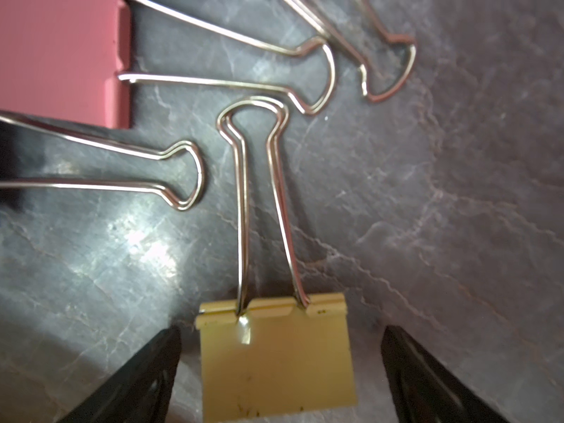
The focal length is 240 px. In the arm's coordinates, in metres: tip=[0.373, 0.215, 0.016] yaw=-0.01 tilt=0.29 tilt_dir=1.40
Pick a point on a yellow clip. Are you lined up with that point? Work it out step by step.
Yellow clip: at (277, 362)
Where the gripper would land: (279, 344)
Error right in the picture ≈ -0.001 m
Error up in the picture ≈ 0.006 m (measured in the arm's xy plane; from this camera angle, the point appears below the landing spot)
Picture right, in the arm's axes = (cos(yaw), sin(yaw)) = (cos(-0.01), sin(-0.01)) = (1.000, -0.010)
Picture up, in the arm's axes = (-sin(yaw), cos(yaw)) = (0.010, 1.000)
Move = error right × picture right + error up × picture up = -0.001 × (1.000, -0.010) + 0.006 × (0.010, 1.000) = (-0.001, 0.006) m
Target = tip + move = (0.373, 0.215) + (-0.001, 0.006) = (0.372, 0.221) m
Distance to move = √((-0.001)² + 0.006²) = 0.006 m
Lined up (within 0.02 m)? 0.006 < 0.02, so yes
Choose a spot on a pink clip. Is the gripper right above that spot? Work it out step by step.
Pink clip: at (39, 58)
Where the gripper would land: (279, 344)
Error right in the picture ≈ -0.070 m
Error up in the picture ≈ 0.094 m
Picture right, in the arm's axes = (cos(yaw), sin(yaw)) = (cos(-0.01), sin(-0.01)) = (1.000, -0.010)
Picture up, in the arm's axes = (-sin(yaw), cos(yaw)) = (0.010, 1.000)
Move = error right × picture right + error up × picture up = -0.070 × (1.000, -0.010) + 0.094 × (0.010, 1.000) = (-0.069, 0.095) m
Target = tip + move = (0.373, 0.215) + (-0.069, 0.095) = (0.304, 0.310) m
Distance to move = √((-0.069)² + 0.095²) = 0.117 m
Lined up (within 0.02 m)? 0.117 ≥ 0.02, so no
